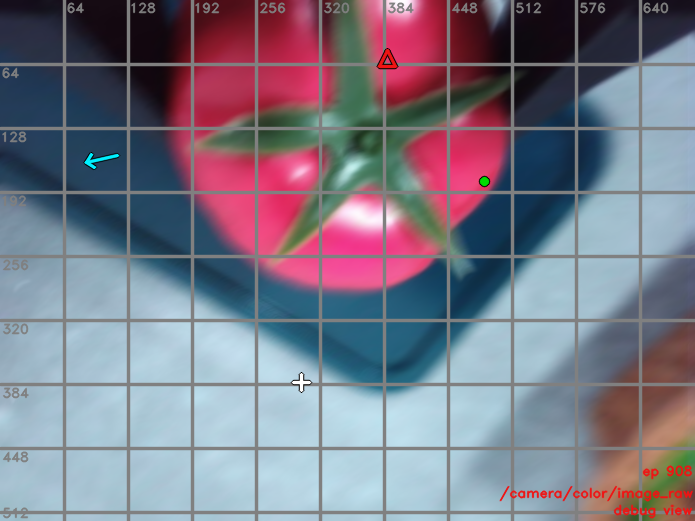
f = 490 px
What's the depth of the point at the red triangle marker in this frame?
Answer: 89 millimeters
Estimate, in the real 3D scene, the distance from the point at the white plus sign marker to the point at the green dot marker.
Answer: 172 millimeters
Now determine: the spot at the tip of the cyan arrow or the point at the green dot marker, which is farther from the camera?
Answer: the spot at the tip of the cyan arrow
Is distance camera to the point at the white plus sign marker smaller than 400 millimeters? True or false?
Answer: true
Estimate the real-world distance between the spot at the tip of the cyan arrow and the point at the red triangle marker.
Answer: 161 millimeters
